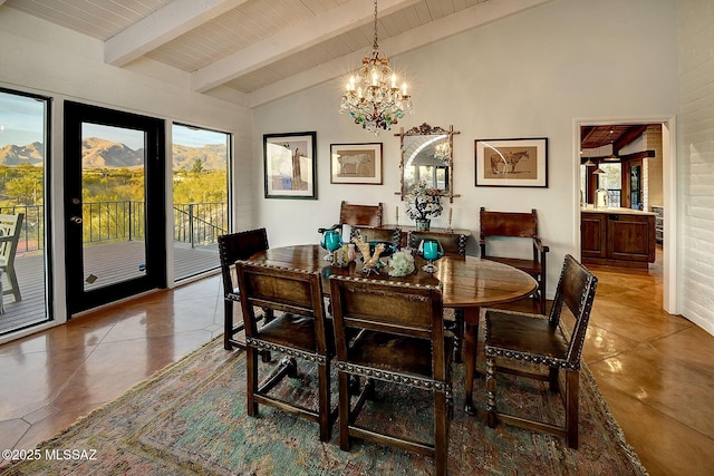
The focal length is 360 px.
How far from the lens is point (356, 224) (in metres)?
5.01

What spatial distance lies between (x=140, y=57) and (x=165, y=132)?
81cm

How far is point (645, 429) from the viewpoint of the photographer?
1.95 meters

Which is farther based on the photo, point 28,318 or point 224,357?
point 28,318

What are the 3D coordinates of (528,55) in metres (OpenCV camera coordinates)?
(1.96, -2.09, 4.13)

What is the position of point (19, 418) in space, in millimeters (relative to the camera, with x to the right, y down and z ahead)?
(-1885, 1009, 2020)

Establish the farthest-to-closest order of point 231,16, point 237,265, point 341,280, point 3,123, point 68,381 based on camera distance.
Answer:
point 231,16 → point 3,123 → point 68,381 → point 237,265 → point 341,280

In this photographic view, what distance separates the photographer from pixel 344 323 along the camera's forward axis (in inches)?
65.1

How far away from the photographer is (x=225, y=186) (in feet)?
17.8

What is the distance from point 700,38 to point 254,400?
4700 mm

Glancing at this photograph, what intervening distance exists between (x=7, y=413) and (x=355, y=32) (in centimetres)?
450

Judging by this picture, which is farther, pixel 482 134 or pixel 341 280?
pixel 482 134

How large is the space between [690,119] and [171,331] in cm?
524

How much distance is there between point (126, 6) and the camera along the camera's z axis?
10.0 feet

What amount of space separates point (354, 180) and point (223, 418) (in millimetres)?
3619

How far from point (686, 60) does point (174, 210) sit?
571 centimetres

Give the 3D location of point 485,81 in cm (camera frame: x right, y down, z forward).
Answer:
(154, -186, 431)

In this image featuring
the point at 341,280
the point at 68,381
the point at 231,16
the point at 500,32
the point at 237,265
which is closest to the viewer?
the point at 341,280

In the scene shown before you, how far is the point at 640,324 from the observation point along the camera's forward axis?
3.43 m

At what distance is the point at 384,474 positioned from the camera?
1626mm

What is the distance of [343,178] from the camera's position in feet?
16.8

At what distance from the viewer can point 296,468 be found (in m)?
1.66

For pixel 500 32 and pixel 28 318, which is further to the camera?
pixel 500 32
